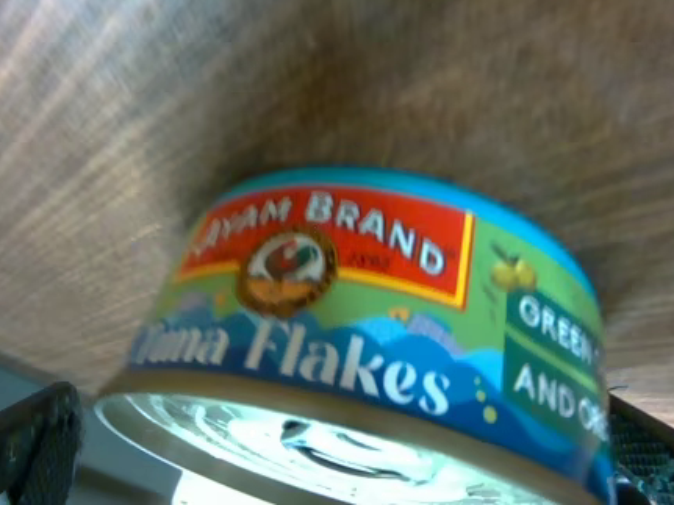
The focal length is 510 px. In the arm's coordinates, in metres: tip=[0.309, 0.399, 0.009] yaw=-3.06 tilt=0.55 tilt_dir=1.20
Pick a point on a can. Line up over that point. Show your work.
Can: pixel (365, 369)
Spot straight below the gripper: (349, 322)
Error right in the picture ≈ 0.007 m
Error up in the picture ≈ 0.046 m, after correcting for the viewing angle (in raw pixels, the point is below the landing spot)
Picture right, in the arm's axes = (cos(yaw), sin(yaw)) = (cos(-3.06), sin(-3.06)) = (-0.997, -0.082)
Picture up, in the arm's axes = (-sin(yaw), cos(yaw)) = (0.082, -0.997)
Move = error right × picture right + error up × picture up = 0.007 × (-0.997, -0.082) + 0.046 × (0.082, -0.997) = (-0.003, -0.046) m
Goal = tip + move = (0.309, 0.399) + (-0.003, -0.046) = (0.306, 0.353) m
Distance to move = √((-0.003)² + (-0.046)²) = 0.046 m
Lined up to begin with (within 0.02 m)? 0.046 ≥ 0.02, so no
